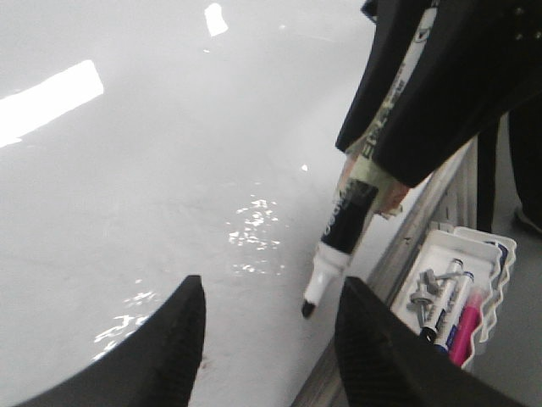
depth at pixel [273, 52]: 14.1 inches
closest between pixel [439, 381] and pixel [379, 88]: pixel [439, 381]
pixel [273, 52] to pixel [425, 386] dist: 12.9 inches
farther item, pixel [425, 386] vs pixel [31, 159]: pixel [31, 159]
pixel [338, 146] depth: 6.9 inches
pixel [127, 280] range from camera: 8.8 inches
